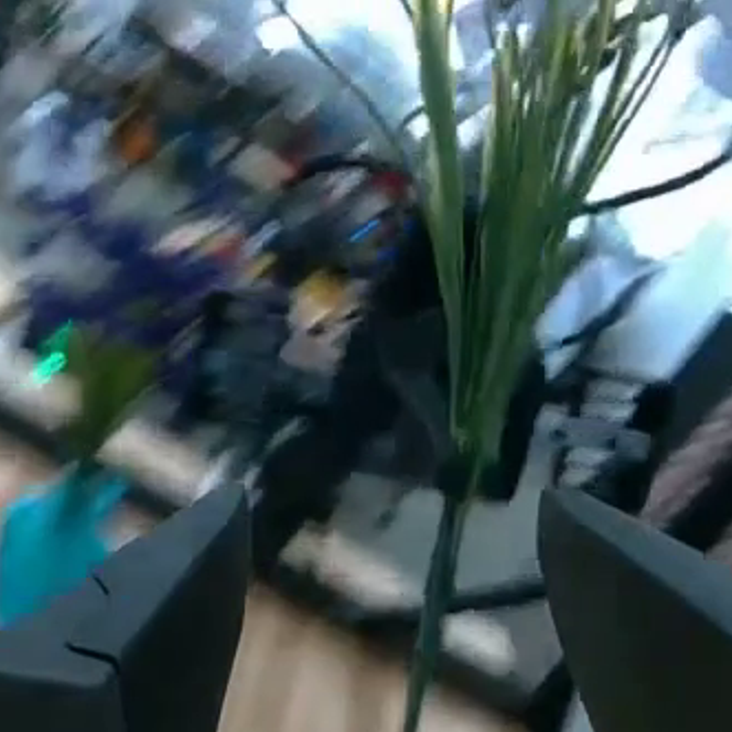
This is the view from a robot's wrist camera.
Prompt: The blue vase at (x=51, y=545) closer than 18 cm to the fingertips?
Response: no

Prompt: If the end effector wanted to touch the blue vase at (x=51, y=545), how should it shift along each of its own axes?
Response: left 20.7 cm, down 20.5 cm, forward 32.6 cm

